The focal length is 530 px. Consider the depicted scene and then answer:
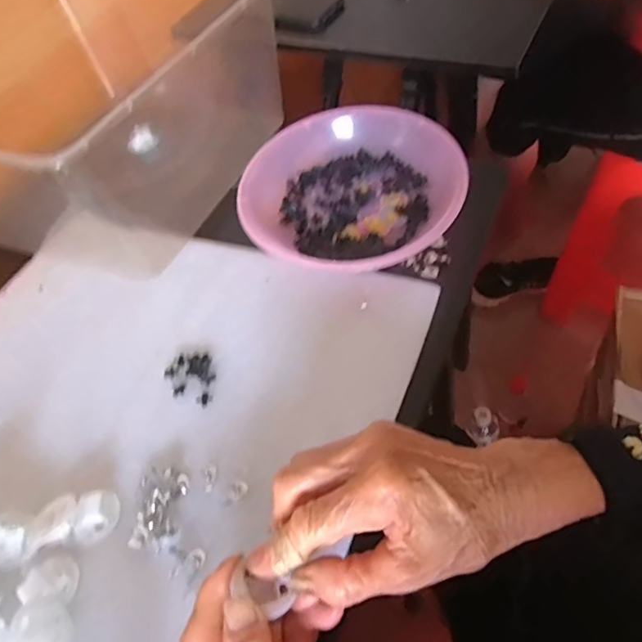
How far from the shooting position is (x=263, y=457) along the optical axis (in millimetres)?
358

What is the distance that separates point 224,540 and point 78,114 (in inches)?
21.18

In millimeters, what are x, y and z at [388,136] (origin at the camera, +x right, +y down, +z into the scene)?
(64, -174, 486)

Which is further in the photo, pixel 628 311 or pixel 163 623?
pixel 628 311

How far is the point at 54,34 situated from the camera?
609mm

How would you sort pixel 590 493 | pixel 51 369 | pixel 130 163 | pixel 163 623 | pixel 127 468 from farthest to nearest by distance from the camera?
pixel 130 163 → pixel 51 369 → pixel 127 468 → pixel 163 623 → pixel 590 493

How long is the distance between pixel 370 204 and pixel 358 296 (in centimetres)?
10.4

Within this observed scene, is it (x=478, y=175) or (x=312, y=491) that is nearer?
(x=312, y=491)

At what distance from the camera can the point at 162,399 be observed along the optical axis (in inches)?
15.74

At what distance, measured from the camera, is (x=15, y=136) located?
0.59m

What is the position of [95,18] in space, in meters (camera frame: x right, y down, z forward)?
(-0.266, -0.361, 0.646)

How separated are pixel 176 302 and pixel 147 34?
475mm

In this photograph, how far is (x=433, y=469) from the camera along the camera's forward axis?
0.26 meters

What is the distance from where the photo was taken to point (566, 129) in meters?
0.88

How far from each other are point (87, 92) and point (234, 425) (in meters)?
0.49

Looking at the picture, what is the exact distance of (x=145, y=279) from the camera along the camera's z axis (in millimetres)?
473

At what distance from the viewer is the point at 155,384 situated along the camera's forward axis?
0.41m

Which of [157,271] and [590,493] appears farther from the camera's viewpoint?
[157,271]

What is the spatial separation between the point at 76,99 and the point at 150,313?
13.79 inches

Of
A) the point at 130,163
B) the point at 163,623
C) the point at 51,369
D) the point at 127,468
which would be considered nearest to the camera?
the point at 163,623

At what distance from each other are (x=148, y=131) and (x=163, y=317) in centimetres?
26.5

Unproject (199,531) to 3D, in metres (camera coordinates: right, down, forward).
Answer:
(-0.072, 0.126, 0.338)

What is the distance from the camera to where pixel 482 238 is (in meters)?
1.19
